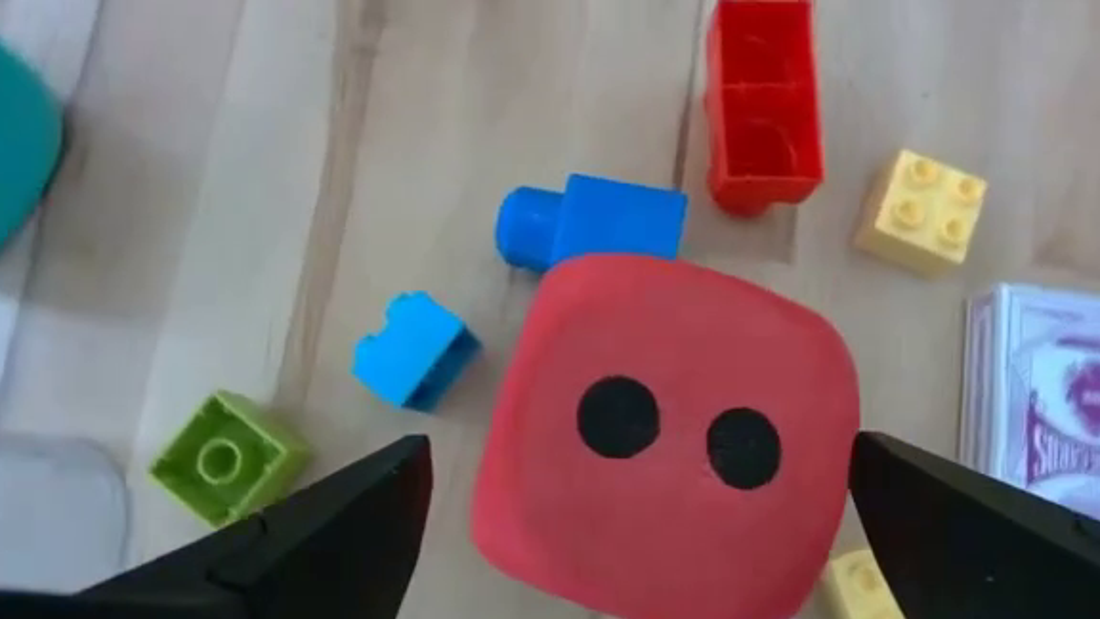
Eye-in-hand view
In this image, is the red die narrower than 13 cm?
yes
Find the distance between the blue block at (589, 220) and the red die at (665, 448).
That's roughly 8.6 cm.
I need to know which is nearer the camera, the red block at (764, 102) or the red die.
Should be the red die.
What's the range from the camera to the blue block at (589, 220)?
The depth is 19.1 cm.
